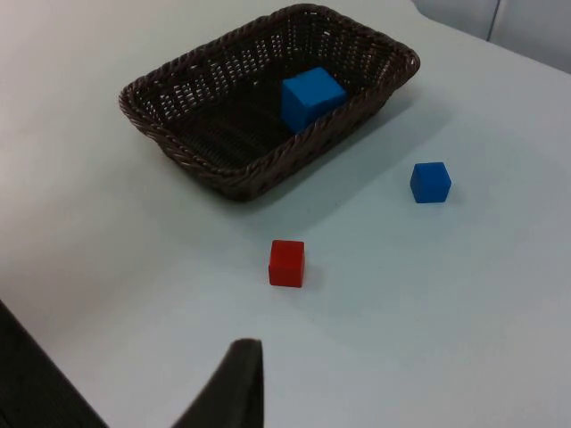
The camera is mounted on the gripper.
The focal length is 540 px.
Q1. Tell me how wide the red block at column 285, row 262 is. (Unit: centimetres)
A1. approximately 3.0 cm

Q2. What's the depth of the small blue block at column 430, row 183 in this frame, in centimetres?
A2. approximately 52.8 cm

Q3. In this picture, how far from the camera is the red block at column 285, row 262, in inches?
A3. approximately 18.2 in

